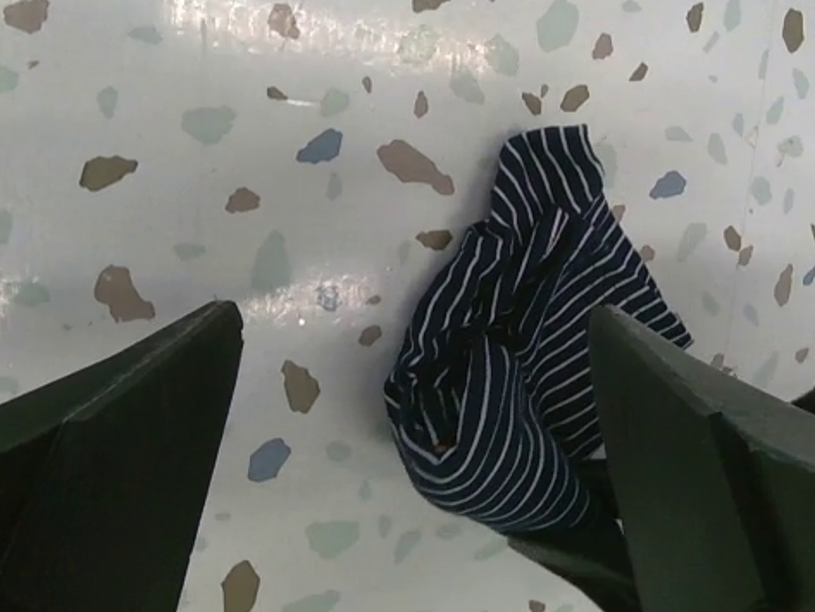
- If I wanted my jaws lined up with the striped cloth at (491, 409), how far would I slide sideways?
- Right: 21 millimeters
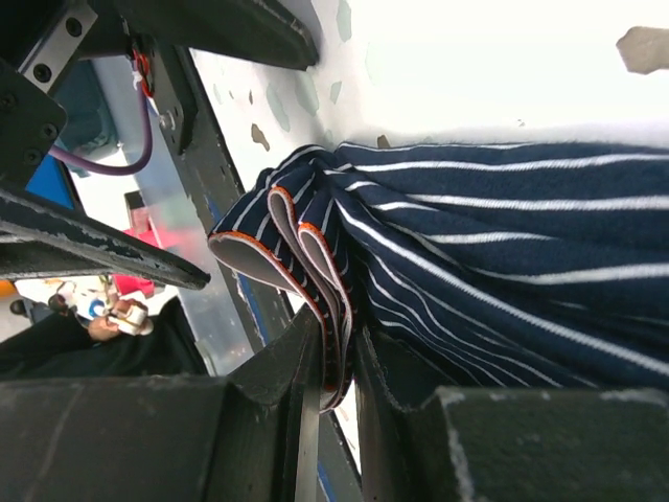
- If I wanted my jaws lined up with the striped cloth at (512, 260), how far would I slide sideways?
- Right: 32 millimeters
